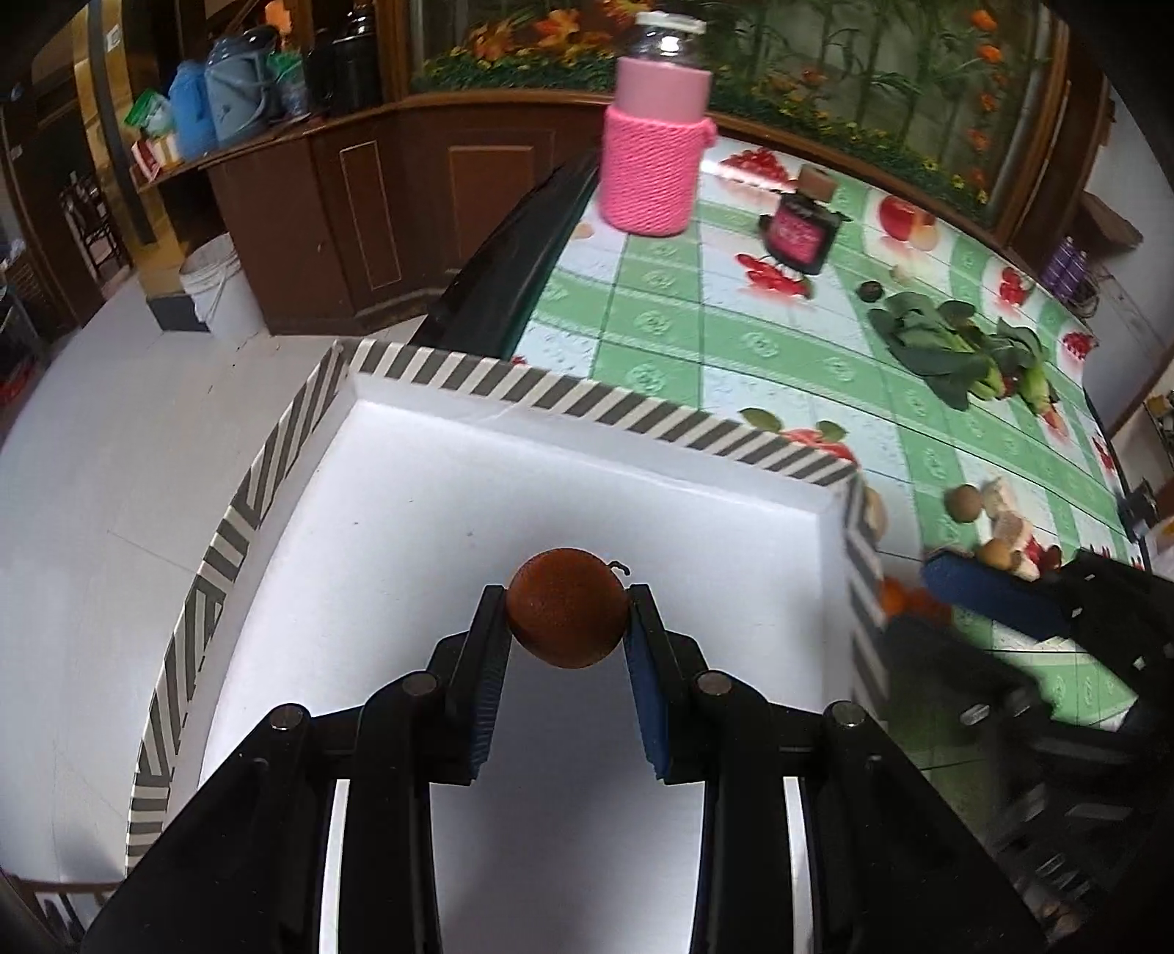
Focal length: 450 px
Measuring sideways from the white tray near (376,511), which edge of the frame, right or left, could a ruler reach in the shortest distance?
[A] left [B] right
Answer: [A]
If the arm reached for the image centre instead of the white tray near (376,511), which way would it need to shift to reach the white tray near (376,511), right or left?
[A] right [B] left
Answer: [B]
